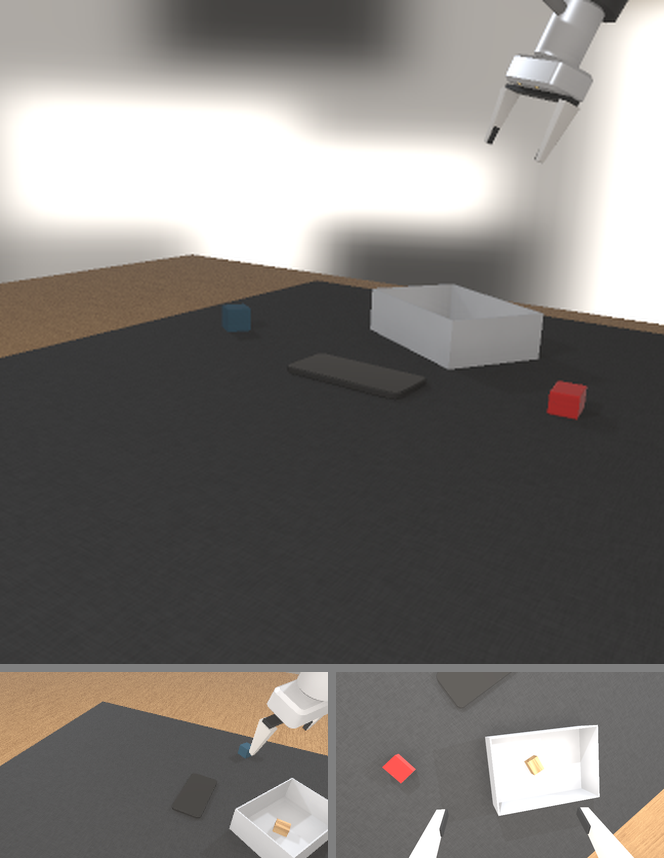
Input: Is the camera more than 32 cm away from the bin @ (558, 760)?
Output: Yep.
Input: I want to know how far the bin @ (558, 760) is from the block @ (534, 765). Reply in plain English.
Output: Just about 6.4 cm.
Input: Let me check the distance from point (480, 692) to point (498, 675). Reply in plain English.
Output: That's roughly 4.5 cm.
Input: Compute the depth of the block @ (534, 765) in camera coordinates. Reply in plain English.
Output: 40.7 cm from the camera.
Input: Give me the depth of point (463, 737). Reply in plain English.
Output: 39.5 cm.
